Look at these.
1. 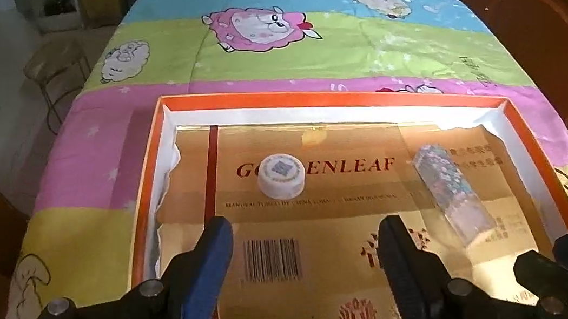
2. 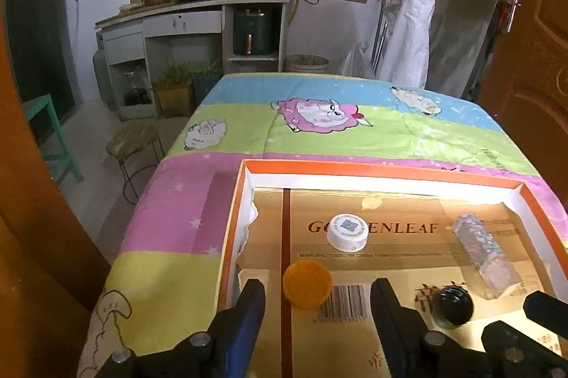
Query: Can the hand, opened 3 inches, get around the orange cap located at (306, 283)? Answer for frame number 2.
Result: Yes
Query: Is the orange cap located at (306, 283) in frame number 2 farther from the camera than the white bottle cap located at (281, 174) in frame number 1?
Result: No
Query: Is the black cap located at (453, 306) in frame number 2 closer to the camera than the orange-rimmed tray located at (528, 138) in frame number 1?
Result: Yes
